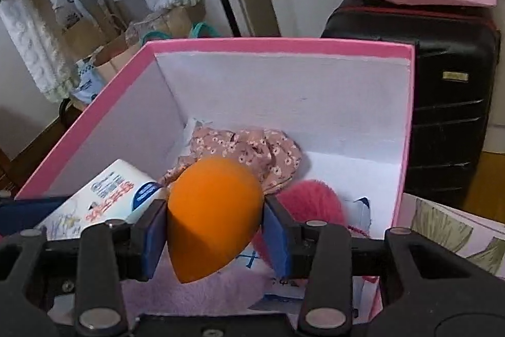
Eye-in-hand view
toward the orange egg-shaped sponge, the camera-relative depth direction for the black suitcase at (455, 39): closer
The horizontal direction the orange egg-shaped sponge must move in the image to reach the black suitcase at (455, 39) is right.
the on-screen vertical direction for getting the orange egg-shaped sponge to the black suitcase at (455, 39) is up
